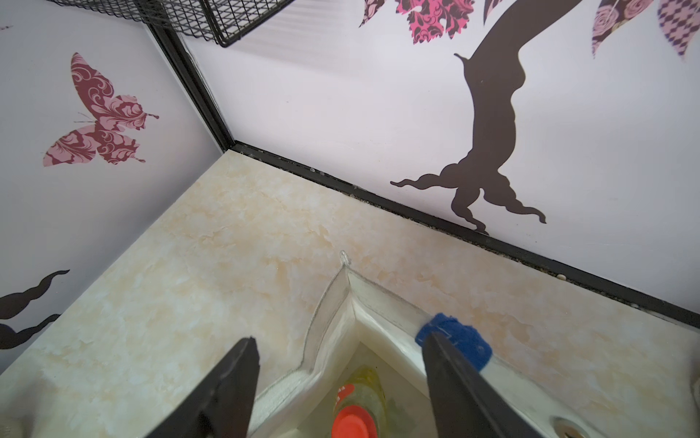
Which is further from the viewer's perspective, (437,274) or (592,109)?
(437,274)

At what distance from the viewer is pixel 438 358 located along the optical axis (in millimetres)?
83

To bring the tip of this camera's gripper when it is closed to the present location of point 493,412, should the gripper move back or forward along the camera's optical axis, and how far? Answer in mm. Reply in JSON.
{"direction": "back", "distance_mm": 37}

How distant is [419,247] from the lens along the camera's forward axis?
1.424 ft

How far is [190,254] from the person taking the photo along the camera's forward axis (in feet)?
1.544

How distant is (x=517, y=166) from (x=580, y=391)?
27.8cm

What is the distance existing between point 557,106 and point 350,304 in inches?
12.35

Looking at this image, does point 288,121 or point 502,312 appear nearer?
point 502,312

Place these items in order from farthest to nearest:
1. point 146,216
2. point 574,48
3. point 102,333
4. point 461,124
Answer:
point 146,216 > point 102,333 > point 461,124 > point 574,48

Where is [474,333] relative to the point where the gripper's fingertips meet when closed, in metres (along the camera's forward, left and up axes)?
(0.048, -0.078, -0.016)

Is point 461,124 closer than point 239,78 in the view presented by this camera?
Yes

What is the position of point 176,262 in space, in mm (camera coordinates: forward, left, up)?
(463, 311, -91)

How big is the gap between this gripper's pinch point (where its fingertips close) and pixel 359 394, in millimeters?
129

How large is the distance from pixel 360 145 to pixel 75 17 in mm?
476

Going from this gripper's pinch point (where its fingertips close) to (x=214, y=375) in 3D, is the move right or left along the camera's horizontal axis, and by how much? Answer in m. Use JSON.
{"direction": "left", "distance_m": 0.038}

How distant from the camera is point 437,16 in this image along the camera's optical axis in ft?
0.897

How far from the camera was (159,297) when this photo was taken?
0.428 metres

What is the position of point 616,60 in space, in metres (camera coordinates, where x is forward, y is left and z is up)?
(0.234, -0.264, 0.133)

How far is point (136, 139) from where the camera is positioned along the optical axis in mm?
491

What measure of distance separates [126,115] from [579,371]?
817 mm

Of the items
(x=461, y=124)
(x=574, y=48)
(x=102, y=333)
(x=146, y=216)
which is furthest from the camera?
(x=146, y=216)

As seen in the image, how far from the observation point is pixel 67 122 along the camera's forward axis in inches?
15.77

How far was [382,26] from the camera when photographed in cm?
30.6

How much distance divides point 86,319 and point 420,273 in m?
0.572

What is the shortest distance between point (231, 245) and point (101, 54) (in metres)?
0.365

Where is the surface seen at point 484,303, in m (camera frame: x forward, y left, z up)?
(0.374, -0.220, -0.132)

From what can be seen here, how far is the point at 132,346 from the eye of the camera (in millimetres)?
388
